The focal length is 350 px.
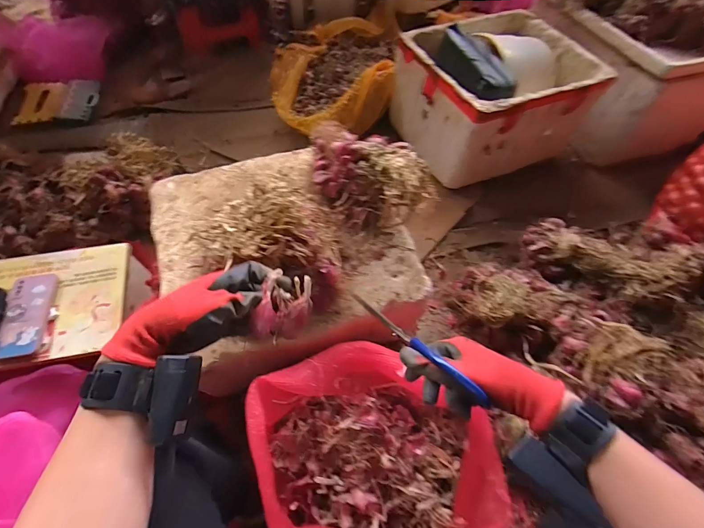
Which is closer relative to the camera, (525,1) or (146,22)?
(525,1)

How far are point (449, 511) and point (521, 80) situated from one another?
106.8 cm

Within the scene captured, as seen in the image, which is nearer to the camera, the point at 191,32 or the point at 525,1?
the point at 525,1

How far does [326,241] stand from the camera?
528 mm

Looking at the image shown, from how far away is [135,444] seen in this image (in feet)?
0.913

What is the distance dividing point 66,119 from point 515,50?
1512 millimetres

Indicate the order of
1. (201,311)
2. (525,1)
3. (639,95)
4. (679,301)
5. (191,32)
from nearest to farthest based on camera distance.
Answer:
(201,311)
(679,301)
(639,95)
(525,1)
(191,32)

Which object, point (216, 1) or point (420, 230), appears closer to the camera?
point (420, 230)

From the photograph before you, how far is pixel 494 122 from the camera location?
0.905 m

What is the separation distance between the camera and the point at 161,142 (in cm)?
112.8

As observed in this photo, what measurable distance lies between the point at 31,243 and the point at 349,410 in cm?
88.8

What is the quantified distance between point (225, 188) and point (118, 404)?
1.559 feet

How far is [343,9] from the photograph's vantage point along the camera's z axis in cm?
150.0

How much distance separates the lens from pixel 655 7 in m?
0.959

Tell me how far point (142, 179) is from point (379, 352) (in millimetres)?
783

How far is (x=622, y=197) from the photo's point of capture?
1110 millimetres

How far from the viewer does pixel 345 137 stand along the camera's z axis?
60.2 cm

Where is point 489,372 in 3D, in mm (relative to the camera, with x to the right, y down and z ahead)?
(135, 106, 346)

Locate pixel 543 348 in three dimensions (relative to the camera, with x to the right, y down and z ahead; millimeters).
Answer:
(452, 198, 836)

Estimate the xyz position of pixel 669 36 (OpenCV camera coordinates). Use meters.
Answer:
(0.881, -0.632, 0.976)

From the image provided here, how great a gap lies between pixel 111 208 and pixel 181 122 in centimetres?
49.6

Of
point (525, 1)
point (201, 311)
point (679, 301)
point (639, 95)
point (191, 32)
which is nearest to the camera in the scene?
point (201, 311)

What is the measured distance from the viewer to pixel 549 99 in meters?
0.929
